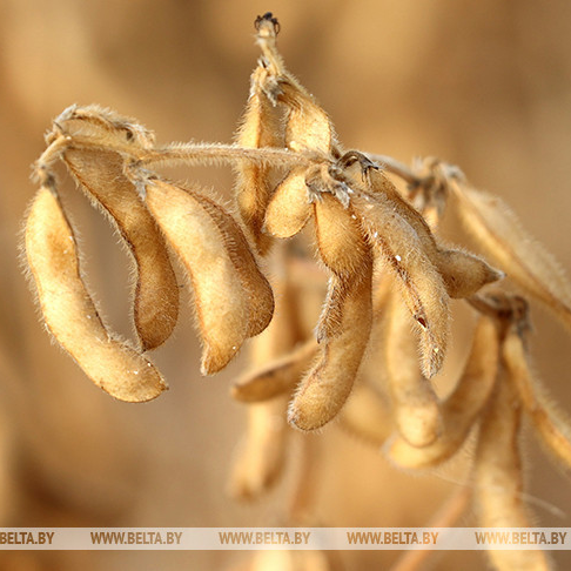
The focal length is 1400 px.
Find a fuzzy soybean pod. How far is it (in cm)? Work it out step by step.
Position in the image: (125, 215)
Endpoints: (87, 107), (167, 337)
Size in pixels = sqrt((167 - 87)^2 + (337 - 107)^2) = 244 px
Physical size ≈ 4.2 cm
Distance = focal length * physical size / size in pixels = 1400 * 4.2 / 244 = 24.1 cm
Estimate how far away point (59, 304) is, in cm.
23.7
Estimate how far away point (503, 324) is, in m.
0.292
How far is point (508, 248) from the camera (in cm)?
29.7
